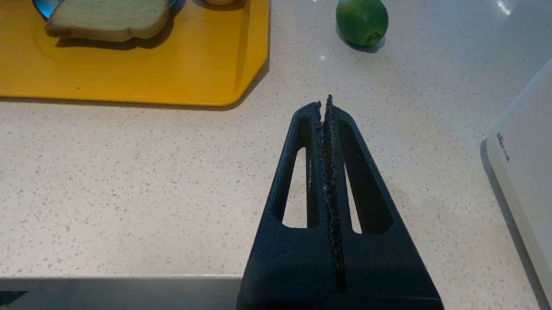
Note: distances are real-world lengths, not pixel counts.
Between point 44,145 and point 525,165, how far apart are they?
0.473 meters

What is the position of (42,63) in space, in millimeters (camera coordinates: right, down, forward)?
(-283, -111, 456)

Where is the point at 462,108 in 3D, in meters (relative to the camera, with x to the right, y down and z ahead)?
(0.234, -0.059, 0.463)

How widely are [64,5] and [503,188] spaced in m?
0.551

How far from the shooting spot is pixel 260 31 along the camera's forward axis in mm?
479

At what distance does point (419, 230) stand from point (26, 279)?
350 mm

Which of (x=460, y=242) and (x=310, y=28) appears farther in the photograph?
(x=310, y=28)

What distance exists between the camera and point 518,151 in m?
0.349

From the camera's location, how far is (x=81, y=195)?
0.364m

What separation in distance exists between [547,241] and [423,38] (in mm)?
334

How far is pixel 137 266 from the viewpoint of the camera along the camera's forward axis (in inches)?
12.95

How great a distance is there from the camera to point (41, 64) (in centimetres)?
45.5

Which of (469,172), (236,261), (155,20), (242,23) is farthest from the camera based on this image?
(242,23)

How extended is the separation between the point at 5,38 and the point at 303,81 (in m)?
0.384

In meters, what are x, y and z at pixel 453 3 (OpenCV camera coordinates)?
(0.295, -0.252, 0.604)

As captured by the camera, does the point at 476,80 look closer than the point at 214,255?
No

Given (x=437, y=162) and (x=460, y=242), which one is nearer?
(x=460, y=242)

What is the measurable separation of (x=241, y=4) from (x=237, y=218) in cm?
34.2

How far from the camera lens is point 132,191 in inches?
14.55

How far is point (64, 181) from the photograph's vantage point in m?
0.371

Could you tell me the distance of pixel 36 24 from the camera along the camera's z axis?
0.496m

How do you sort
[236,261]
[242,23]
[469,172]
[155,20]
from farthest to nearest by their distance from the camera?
[242,23], [155,20], [469,172], [236,261]

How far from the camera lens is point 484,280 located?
34.0 centimetres
